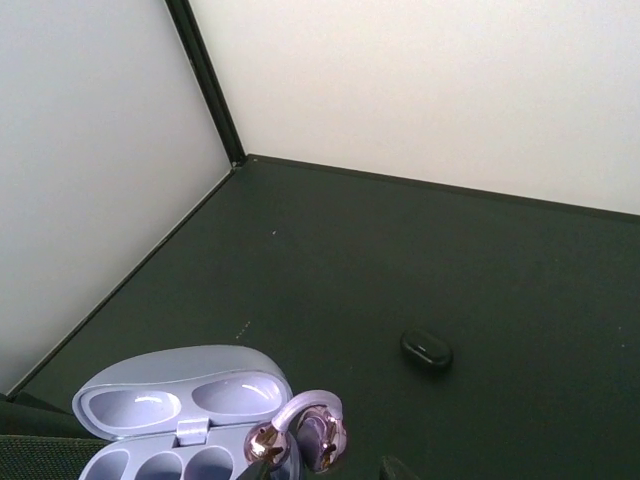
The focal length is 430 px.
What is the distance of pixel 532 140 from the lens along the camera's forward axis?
0.634 meters

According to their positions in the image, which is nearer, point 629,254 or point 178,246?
point 629,254

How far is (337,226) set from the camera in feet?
2.398

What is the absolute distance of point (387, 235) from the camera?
2.267ft

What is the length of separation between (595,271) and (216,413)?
59.6 cm

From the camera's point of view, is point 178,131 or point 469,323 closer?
point 469,323

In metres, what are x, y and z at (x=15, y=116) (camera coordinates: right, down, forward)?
(-0.425, -0.172, 0.592)

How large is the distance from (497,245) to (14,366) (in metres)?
0.756

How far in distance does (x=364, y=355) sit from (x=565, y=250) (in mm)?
318

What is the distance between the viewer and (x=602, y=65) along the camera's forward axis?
526 millimetres

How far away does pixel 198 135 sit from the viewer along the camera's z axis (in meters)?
0.892

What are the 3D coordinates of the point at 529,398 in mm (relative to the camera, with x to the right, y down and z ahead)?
(228, 172, 470)

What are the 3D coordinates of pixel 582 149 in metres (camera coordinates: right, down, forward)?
(0.368, -0.127, 0.607)

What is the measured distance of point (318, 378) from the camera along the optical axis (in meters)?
0.536

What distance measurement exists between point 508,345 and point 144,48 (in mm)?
738

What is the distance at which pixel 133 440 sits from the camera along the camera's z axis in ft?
0.403

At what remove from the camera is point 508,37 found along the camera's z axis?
0.556 m

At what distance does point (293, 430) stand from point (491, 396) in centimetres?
42.9

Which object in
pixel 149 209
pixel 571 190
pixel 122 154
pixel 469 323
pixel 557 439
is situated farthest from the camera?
pixel 149 209

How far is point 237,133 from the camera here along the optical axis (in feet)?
3.101

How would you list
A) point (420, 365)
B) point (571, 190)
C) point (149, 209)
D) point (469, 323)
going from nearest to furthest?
point (420, 365), point (469, 323), point (571, 190), point (149, 209)

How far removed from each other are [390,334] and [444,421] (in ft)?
0.413

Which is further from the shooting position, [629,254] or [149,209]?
[149,209]
